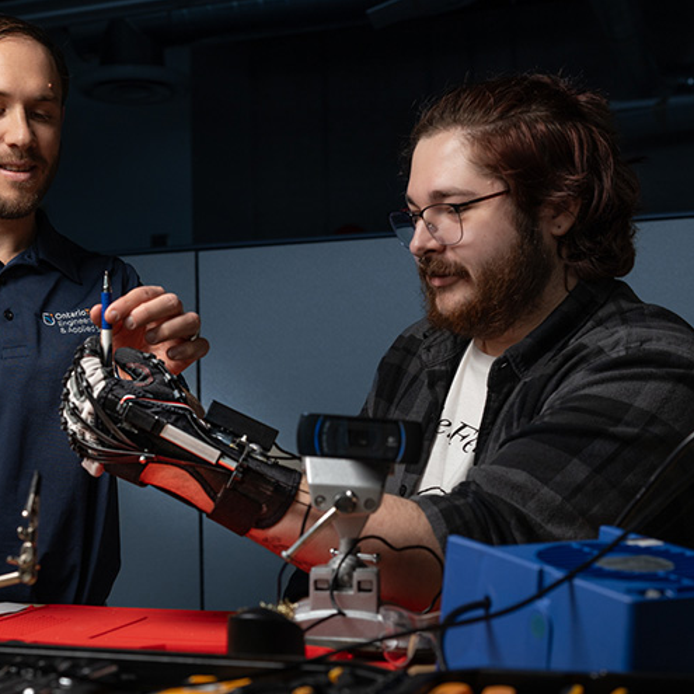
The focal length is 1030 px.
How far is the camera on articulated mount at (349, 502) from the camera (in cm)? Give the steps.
Edges: (353, 416), (344, 646)
Physical span ≈ 21.2 cm
Span in the image = √((353 − 344)² + (646 − 416)²) = 230 px
Depth = focal length × physical span ÷ span in the image = 1030 × 21.2 ÷ 230 = 94.9 cm
